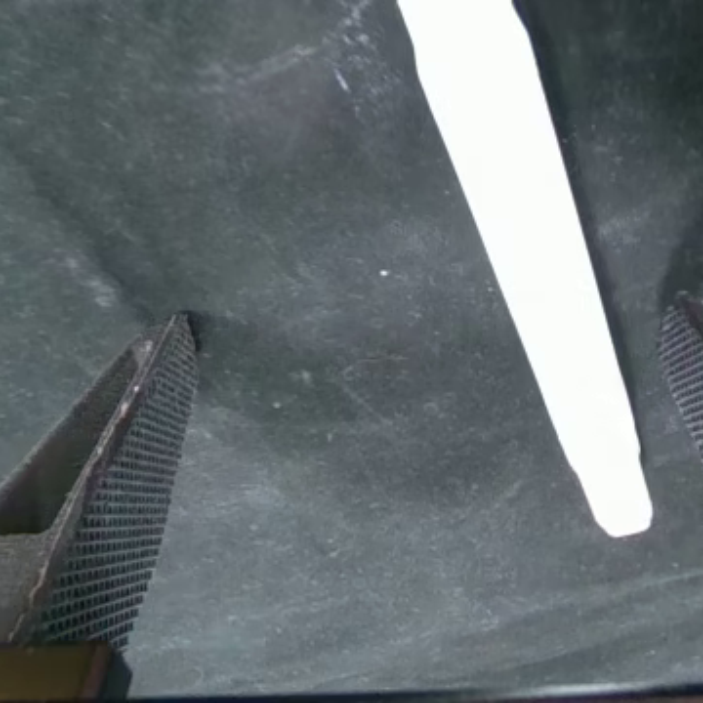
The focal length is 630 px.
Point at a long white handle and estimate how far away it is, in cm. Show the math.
Location: (545, 254)
Edges: (495, 274), (587, 244)
Size in the image = sqrt((587 - 495)^2 + (274 - 244)^2) = 97 px
Real size: about 1.7 cm
Depth = focal length * real size / size in the image = 630 * 1.7 / 97 = 11.0 cm
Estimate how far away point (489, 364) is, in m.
0.12
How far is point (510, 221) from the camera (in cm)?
10.6
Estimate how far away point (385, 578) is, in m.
0.17
